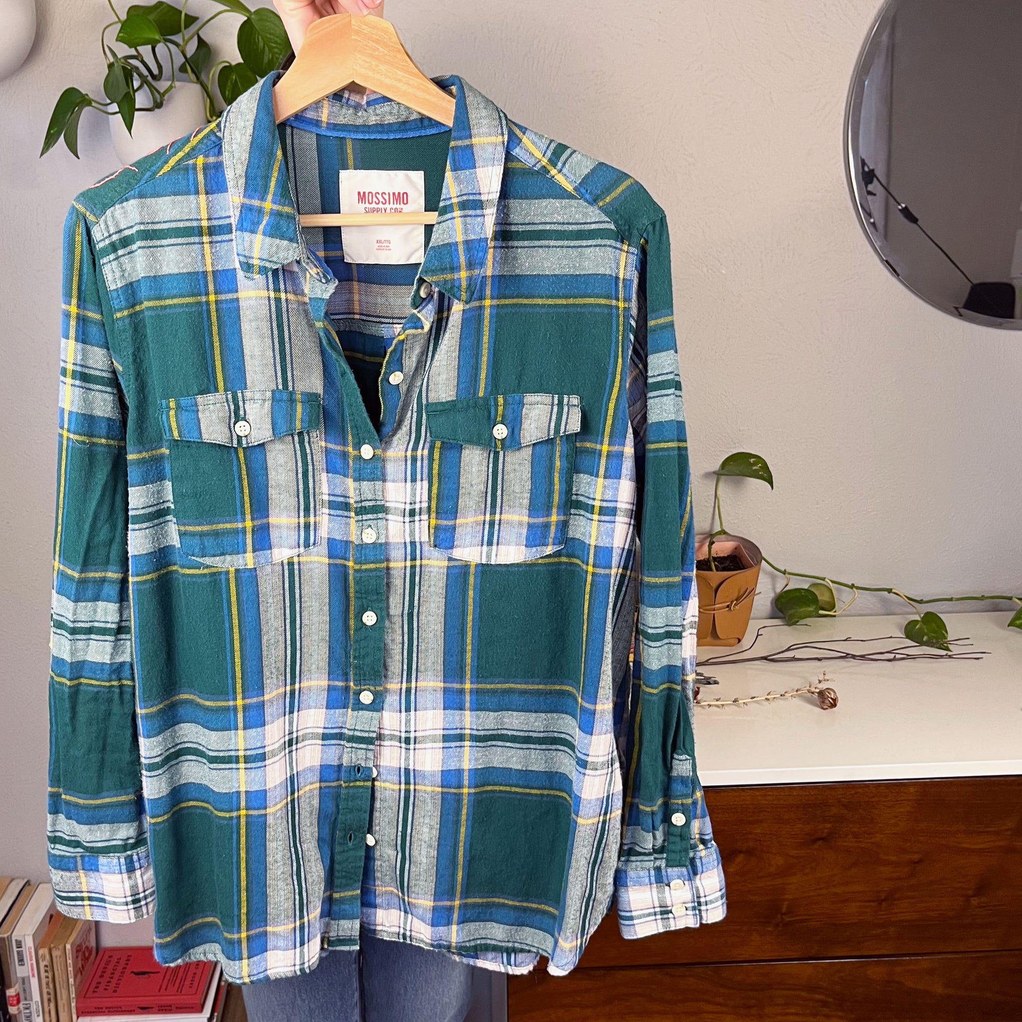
Straight-line distance, the wooden hanger @ (365, 70) to the shirt cuff @ (671, 895): 0.73 metres.
Of the two, pixel (877, 585) and the shirt cuff @ (671, 895), the one nearest the camera is the shirt cuff @ (671, 895).
Of the white planter @ (159, 123) and the size tag @ (382, 201), the one nearer the lens is the size tag.
In camera coordinates, the terracotta plant pot @ (727, 591) has a depth of 1.64 metres.
In this image, the depth of the wooden hanger @ (365, 70) is roughly 1.13 metres.
Going straight from pixel (569, 799) to the terracotta plant pot @ (727, 591) covers 0.48 metres.
The direct distance between the long sleeve @ (662, 644) and the white planter @ (159, 123) works out to 0.78 metres.
The long sleeve @ (662, 644) sits 1.19 metres from the camera.
